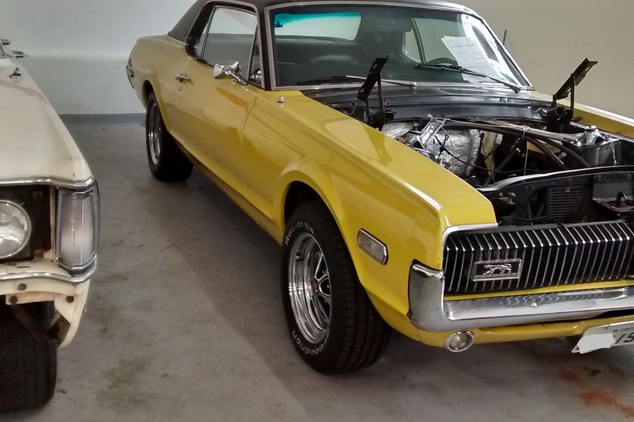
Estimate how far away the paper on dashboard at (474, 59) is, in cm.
368.6
